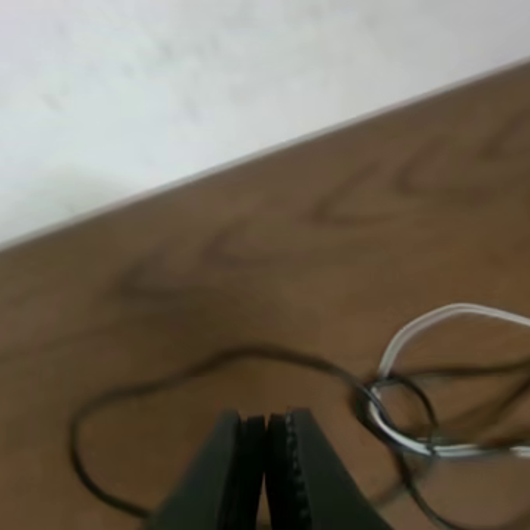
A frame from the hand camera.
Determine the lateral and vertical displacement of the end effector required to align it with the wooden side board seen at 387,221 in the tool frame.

The alignment correction needed for the wooden side board seen at 387,221 in the gripper's own frame is 4.6 inches right and 3.6 inches down.

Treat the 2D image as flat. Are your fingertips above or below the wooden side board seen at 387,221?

The fingertips appear below the wooden side board seen at 387,221 in the 2D image.

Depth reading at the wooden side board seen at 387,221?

From the lens, the wooden side board seen at 387,221 is about 18.1 inches away.

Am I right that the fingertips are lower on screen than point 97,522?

No.

